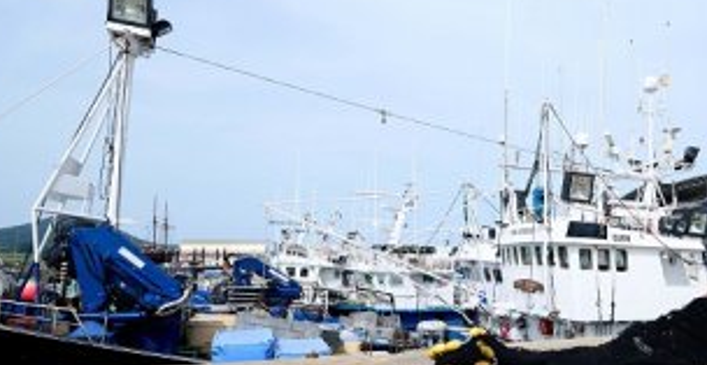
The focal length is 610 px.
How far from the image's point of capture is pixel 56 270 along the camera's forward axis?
52.1 ft

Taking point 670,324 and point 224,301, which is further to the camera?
point 224,301

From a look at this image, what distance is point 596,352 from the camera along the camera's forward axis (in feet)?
17.3

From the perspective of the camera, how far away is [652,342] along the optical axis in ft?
18.5

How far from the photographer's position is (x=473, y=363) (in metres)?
5.00

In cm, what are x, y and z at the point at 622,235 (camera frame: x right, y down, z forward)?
(724, 144, 1525)

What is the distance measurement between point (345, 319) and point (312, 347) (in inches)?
298

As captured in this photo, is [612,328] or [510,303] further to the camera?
[510,303]

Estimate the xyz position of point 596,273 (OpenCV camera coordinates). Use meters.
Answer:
(6.43, 2.41, 15.06)

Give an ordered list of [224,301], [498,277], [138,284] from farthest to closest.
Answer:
[224,301] → [498,277] → [138,284]

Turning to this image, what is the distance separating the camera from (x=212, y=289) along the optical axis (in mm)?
30446

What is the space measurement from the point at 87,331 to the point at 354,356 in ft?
17.3

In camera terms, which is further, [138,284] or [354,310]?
[354,310]

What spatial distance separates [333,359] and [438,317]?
12.8 m

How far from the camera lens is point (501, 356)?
513 cm

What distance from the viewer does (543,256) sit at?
15.8 m

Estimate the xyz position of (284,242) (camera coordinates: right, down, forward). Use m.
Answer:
(-3.67, 3.63, 36.93)

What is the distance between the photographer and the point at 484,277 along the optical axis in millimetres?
21492

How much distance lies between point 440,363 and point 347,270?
24.0 metres

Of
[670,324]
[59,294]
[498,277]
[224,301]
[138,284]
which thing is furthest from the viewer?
[224,301]

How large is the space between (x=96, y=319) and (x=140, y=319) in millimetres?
751

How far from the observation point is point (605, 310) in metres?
14.9

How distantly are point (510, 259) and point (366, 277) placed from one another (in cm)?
1145
